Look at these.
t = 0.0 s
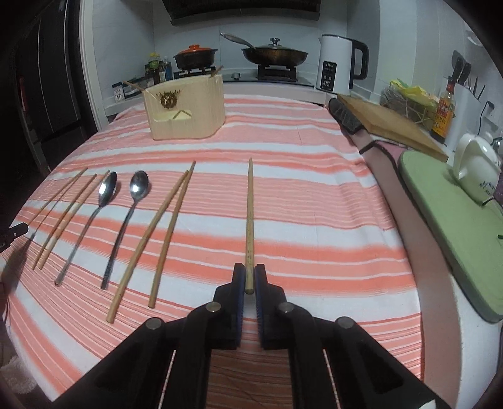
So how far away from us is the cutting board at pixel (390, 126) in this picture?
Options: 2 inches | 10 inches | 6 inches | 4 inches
10 inches

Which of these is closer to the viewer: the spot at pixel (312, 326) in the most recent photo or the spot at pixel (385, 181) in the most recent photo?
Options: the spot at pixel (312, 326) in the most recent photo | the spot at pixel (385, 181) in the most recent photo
the spot at pixel (312, 326) in the most recent photo

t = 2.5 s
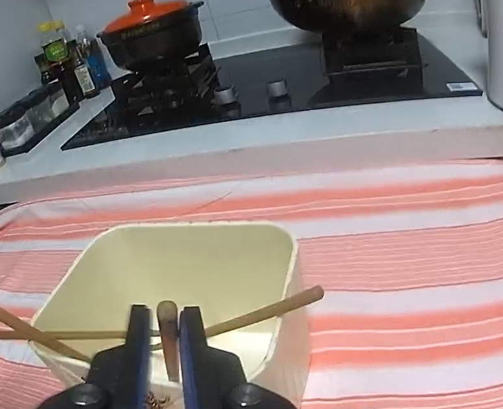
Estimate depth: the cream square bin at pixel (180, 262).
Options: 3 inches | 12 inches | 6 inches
12 inches

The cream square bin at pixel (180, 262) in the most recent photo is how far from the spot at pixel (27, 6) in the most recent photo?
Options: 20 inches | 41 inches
41 inches

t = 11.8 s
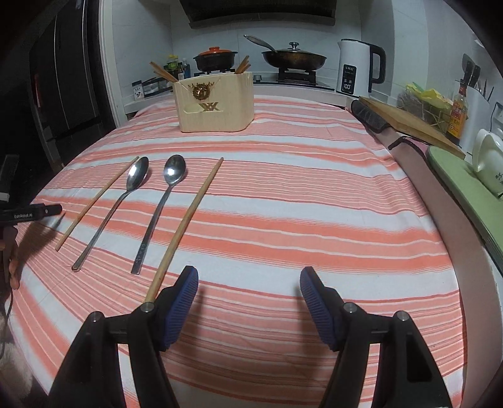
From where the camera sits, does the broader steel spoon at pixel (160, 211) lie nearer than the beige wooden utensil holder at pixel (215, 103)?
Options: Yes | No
Yes

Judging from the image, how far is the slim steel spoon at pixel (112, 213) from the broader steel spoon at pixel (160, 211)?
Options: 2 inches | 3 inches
3 inches

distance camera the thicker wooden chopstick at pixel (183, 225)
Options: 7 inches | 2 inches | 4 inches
7 inches

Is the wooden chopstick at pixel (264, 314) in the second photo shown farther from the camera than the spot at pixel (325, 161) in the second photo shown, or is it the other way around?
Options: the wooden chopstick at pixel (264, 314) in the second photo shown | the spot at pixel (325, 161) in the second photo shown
the spot at pixel (325, 161) in the second photo shown

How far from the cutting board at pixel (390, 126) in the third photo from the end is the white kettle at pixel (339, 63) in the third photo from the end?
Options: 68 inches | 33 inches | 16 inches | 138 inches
16 inches

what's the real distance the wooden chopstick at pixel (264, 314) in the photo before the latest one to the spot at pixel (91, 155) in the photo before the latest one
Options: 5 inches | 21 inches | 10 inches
21 inches

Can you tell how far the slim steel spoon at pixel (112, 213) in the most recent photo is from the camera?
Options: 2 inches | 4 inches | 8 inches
8 inches

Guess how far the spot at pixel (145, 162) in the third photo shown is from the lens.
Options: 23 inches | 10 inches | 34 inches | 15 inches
10 inches

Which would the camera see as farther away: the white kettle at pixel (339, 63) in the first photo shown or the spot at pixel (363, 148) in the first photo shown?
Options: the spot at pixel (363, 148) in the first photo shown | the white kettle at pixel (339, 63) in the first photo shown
the white kettle at pixel (339, 63) in the first photo shown

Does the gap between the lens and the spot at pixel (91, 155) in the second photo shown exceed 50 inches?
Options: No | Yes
No

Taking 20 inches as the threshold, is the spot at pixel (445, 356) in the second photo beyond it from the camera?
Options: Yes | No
No

